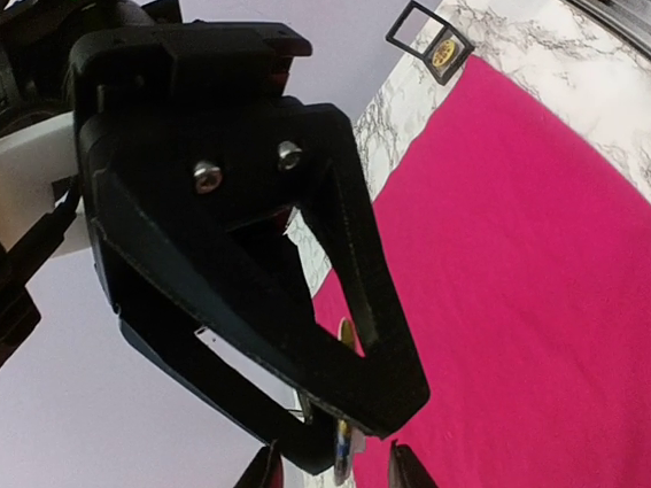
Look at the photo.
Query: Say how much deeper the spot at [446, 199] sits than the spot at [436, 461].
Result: The spot at [446, 199] is farther by 8.0 centimetres.
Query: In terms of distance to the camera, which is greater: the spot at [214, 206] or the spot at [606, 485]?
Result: The spot at [606, 485], it's more distant.
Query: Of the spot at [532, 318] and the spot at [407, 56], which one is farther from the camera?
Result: That's the spot at [407, 56].
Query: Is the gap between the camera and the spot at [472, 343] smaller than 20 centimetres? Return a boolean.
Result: False
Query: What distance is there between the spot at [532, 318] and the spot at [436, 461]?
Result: The distance is about 17.8 centimetres.
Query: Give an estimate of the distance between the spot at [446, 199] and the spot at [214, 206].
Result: 37.4 centimetres
